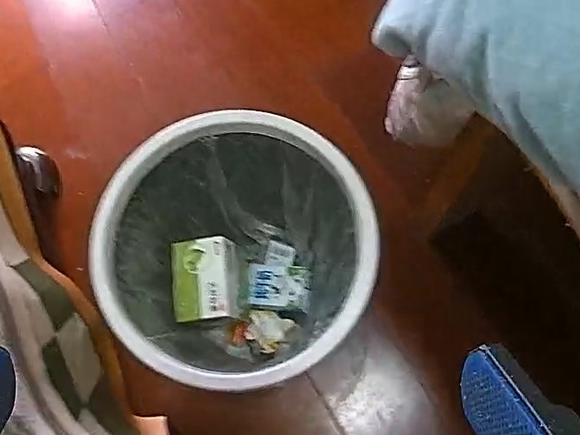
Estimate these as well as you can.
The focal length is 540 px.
- Planning a pinch grasp on the white bin: how wide is it in millimeters? Return JSON.
- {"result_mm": 253}
- is the green carton thinner than 60 millimetres across
Return JSON.
- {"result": false}
- Compute the depth of the green carton in camera coordinates. Answer in millimeters. Return JSON.
- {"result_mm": 557}
